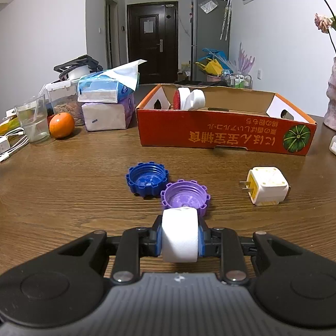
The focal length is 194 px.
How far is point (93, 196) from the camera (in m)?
0.241
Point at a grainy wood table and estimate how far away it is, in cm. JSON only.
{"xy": [52, 186], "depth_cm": 25.4}
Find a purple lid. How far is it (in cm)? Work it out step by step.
Location: (185, 198)
Opposite edges: (162, 191), (209, 200)
Size in the image = sqrt((209 - 162)**2 + (200 - 191)**2) = 48 px
Physical size ~ 5.5 cm
Depth = focal length * physical size / size in the image = 194 * 5.5 / 48 = 22.2 cm
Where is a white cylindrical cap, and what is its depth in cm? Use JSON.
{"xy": [180, 234], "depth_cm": 11.2}
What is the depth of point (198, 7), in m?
2.050
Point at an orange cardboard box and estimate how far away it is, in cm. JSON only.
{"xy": [223, 132], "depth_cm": 31.5}
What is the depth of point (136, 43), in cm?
371.6
